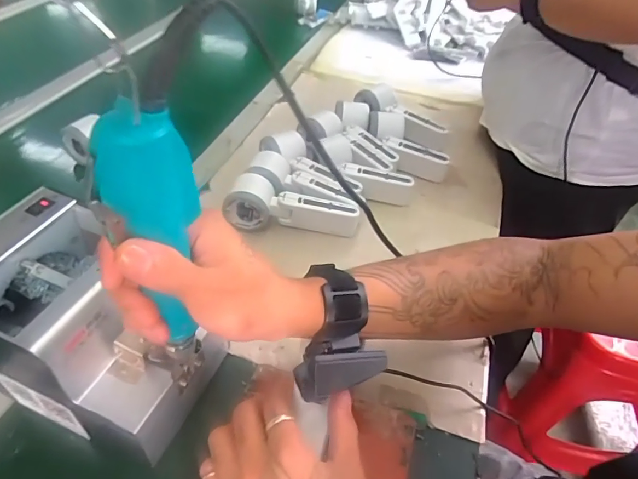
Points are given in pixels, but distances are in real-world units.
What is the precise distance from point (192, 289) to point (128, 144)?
8.7 centimetres

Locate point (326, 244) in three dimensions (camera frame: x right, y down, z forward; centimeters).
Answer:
(1.0, 0.6, 56.7)

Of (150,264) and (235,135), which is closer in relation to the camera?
(150,264)

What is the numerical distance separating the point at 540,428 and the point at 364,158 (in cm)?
70.8

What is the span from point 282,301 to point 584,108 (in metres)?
0.497

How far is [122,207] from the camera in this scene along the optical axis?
21.4 centimetres

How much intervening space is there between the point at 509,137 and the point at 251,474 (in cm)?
56.7

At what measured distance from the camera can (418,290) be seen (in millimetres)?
344

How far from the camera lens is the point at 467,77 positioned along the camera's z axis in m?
0.886

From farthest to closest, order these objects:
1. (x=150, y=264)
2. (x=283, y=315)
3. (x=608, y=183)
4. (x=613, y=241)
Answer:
(x=608, y=183) → (x=613, y=241) → (x=283, y=315) → (x=150, y=264)

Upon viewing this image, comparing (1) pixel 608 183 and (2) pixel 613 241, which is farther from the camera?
(1) pixel 608 183

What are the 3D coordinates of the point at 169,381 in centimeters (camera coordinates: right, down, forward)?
(-11.4, 10.8, 33.5)

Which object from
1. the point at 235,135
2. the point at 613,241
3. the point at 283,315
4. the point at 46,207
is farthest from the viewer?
the point at 235,135

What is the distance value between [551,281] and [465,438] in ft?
0.531

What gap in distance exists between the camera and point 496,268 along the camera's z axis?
1.185ft

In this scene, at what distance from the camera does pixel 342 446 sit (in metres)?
0.308

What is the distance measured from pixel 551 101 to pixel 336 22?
63.4 centimetres

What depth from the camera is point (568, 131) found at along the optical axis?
580 millimetres

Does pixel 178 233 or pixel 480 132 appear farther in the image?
pixel 480 132

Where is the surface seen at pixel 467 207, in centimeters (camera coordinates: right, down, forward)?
(20.8, -4.5, 61.7)

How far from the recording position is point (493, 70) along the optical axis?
63.9cm

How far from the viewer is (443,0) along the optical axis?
3.468ft

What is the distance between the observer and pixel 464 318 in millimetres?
360
